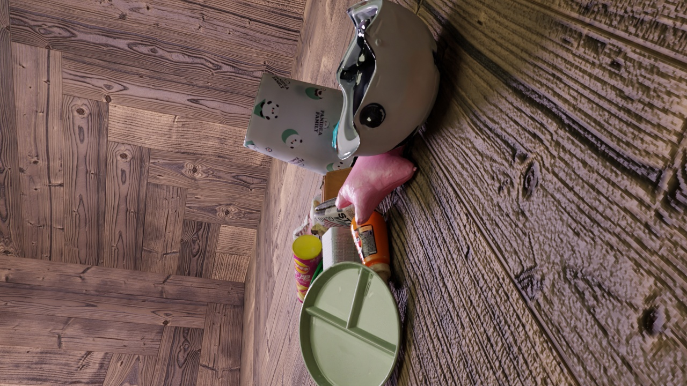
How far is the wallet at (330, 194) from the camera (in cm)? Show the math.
Edges: (333, 171), (333, 227)
Physical span parallel to the image plane ≈ 12.3 cm
Apparent span = 227 − 171 = 56 px
Focal length ≈ 490 px
Depth = focal length × physical span ÷ apparent span = 490 × 12.3 ÷ 56 = 107.6 cm
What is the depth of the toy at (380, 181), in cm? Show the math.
Edges: (339, 208), (402, 147)
Physical span parallel to the image plane ≈ 15.6 cm
Apparent span = √((402 − 339)² + (208 − 147)²) = 88 px
Depth = focal length × physical span ÷ apparent span = 490 × 15.6 ÷ 88 = 86.9 cm
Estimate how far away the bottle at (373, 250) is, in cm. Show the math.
Edges: (373, 211), (387, 282)
Physical span parallel to the image plane ≈ 12.9 cm
Apparent span = √((387 − 373)² + (282 − 211)²) = 72 px
Depth = focal length × physical span ÷ apparent span = 490 × 12.9 ÷ 72 = 87.8 cm
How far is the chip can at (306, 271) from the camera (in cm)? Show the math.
Edges: (296, 238), (302, 301)
Physical span parallel to the image plane ≈ 16.0 cm
Apparent span = √((302 − 296)² + (301 − 238)²) = 63 px
Depth = focal length × physical span ÷ apparent span = 490 × 16.0 ÷ 63 = 124.4 cm
